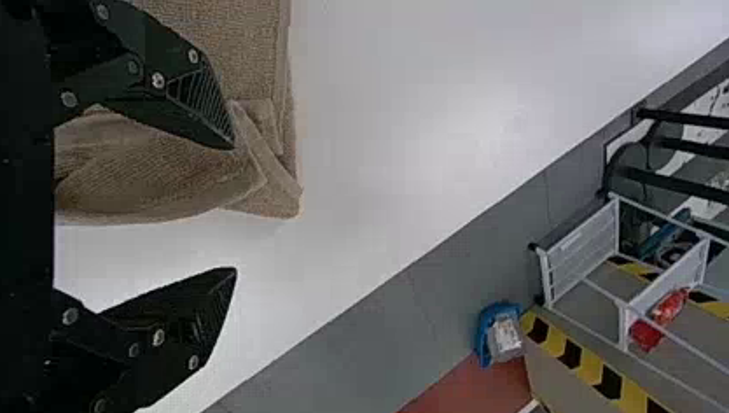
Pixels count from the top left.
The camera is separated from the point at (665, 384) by 59.7 in.
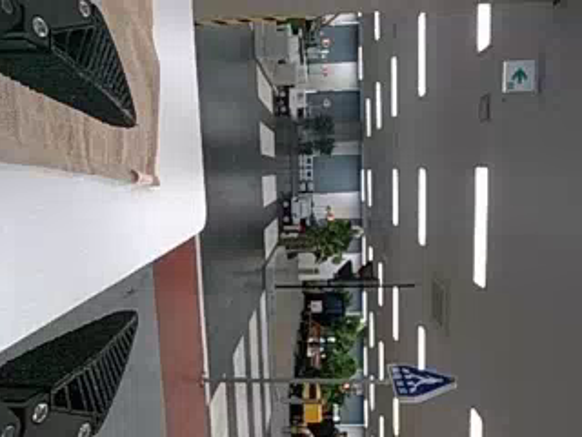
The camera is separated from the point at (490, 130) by 153.0 in.
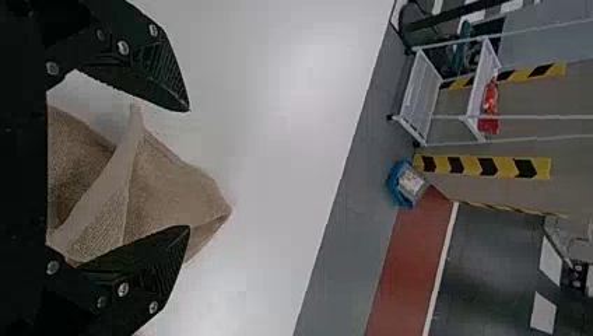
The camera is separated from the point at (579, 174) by 59.4 in.
